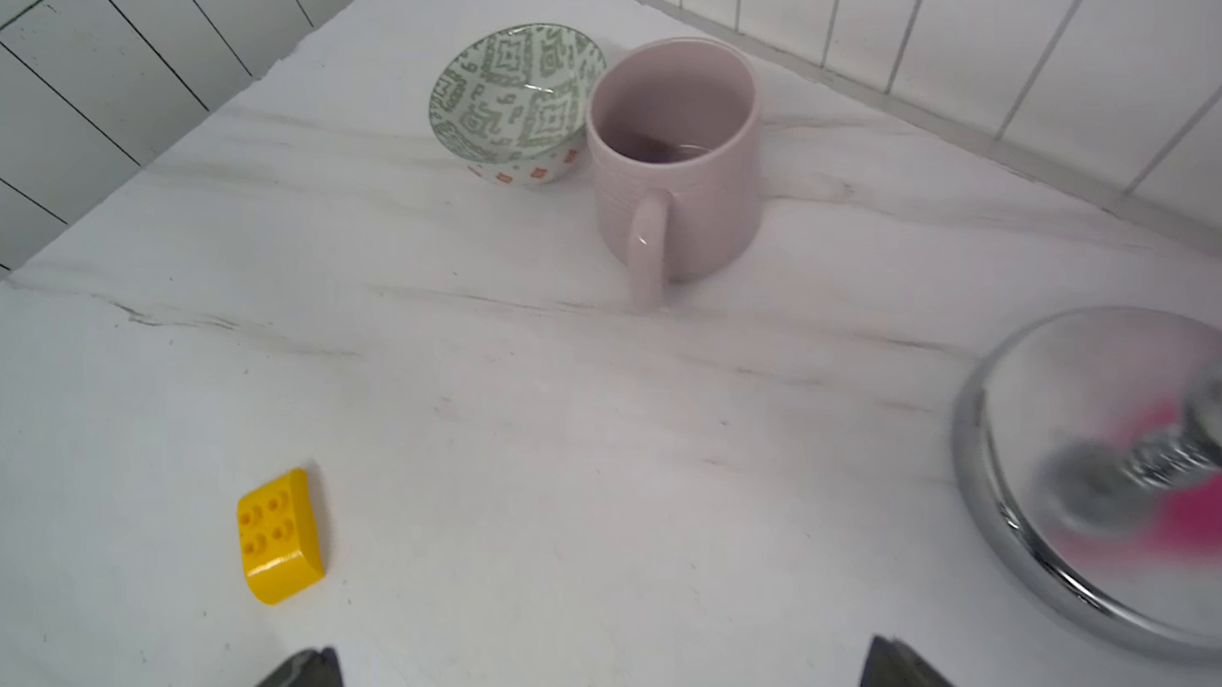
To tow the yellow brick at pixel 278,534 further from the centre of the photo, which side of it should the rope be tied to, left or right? Left.
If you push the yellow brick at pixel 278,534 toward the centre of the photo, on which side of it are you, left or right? Left.
